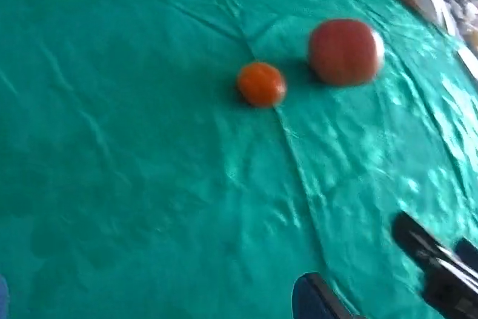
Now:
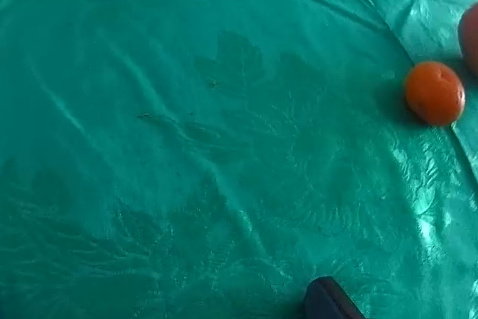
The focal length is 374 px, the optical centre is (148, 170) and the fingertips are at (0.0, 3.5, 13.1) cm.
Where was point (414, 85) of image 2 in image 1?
[242, 77]
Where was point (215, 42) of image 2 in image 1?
[106, 42]
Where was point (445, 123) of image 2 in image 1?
[267, 105]
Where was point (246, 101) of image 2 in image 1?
[117, 81]
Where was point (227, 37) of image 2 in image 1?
[115, 39]
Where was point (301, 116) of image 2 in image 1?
[154, 92]
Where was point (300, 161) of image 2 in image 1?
[146, 118]
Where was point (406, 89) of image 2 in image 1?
[238, 80]
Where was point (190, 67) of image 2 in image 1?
[86, 57]
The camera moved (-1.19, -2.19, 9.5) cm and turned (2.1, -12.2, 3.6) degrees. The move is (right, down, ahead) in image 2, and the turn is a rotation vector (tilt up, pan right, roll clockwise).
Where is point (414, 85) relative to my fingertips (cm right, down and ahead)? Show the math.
Match in image 1: (242, 77)
Lens distortion: too large to triangulate
Estimated depth ≈ 14.3 cm
Right of the camera ≈ 12.8 cm
Down from the camera ≈ -4.1 cm
From the fingertips = (right, down, depth) - fingertips = (12.8, -4.1, 14.3) - (0.0, 3.5, 13.1) = (12.8, -7.6, 1.2) cm
Would closing now pinch that exact spot? no
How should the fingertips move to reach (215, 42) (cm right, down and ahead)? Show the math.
Match in image 1: (106, 42)
Lens distortion: too large to triangulate
Estimated depth ≈ 16.9 cm
Right of the camera ≈ 3.2 cm
Down from the camera ≈ -6.1 cm
From the fingertips = (right, down, depth) - fingertips = (3.2, -6.1, 16.9) - (0.0, 3.5, 13.1) = (3.2, -9.6, 3.8) cm
Would closing now pinch that exact spot? no
